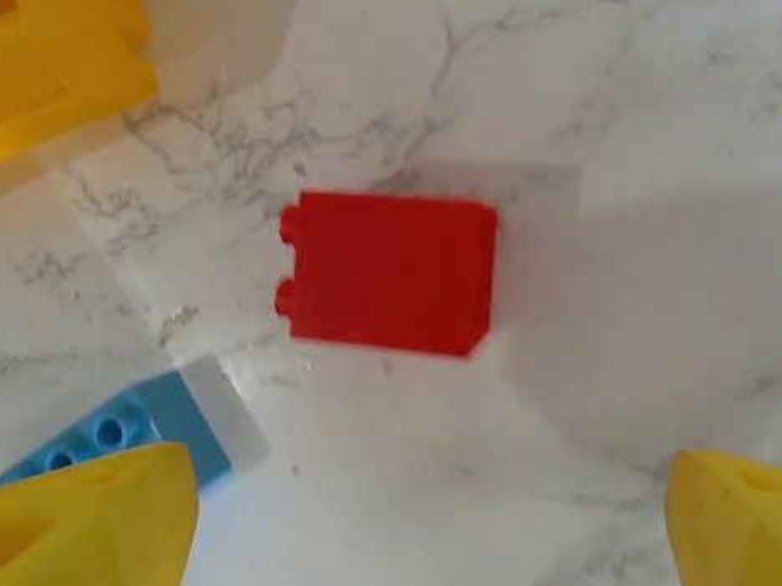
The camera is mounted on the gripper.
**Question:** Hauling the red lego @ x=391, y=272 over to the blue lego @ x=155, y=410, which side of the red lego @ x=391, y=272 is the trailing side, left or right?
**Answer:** right

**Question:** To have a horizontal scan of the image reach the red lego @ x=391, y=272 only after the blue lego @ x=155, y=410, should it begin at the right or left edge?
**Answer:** left

